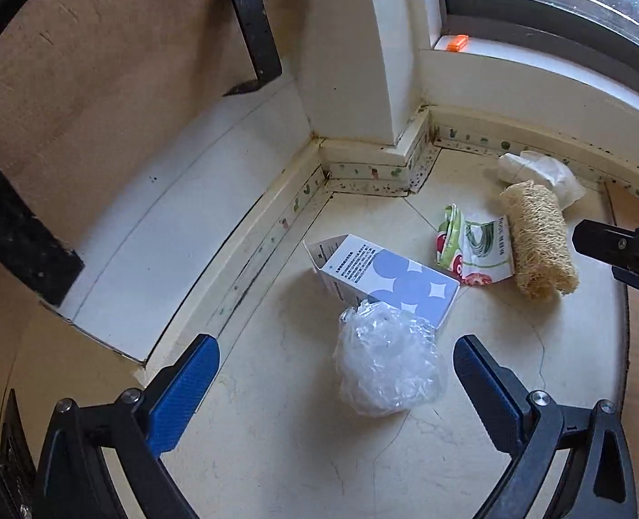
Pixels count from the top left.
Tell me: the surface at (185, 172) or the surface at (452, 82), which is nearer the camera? the surface at (185, 172)
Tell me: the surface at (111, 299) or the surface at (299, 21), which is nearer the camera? the surface at (111, 299)
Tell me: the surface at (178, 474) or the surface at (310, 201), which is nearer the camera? the surface at (178, 474)
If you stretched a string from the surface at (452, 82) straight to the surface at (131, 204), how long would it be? 31.2 cm
